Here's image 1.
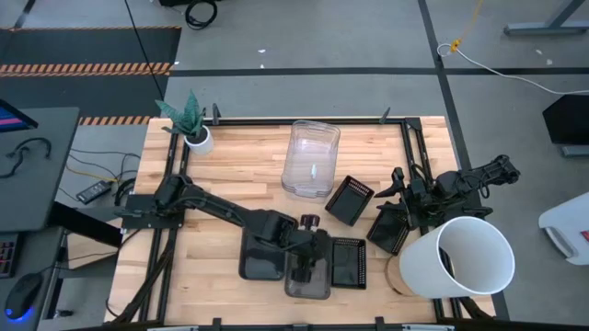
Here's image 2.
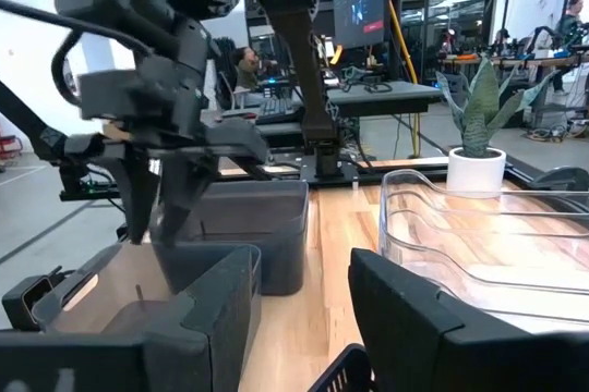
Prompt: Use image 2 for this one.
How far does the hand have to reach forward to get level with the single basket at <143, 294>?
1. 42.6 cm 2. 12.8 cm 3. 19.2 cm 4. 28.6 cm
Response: 4

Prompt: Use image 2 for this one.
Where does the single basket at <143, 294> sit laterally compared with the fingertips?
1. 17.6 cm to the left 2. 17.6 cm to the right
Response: 1

